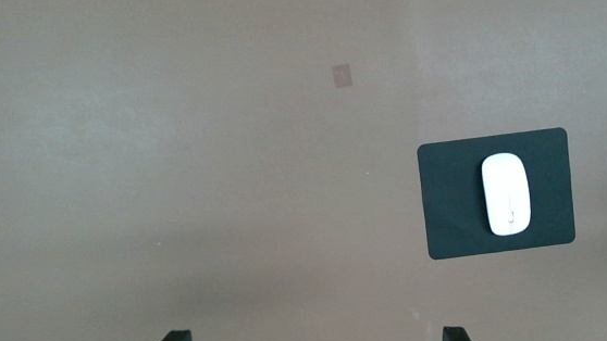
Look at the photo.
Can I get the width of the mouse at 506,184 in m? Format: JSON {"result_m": 0.058}
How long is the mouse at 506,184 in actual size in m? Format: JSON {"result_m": 0.111}
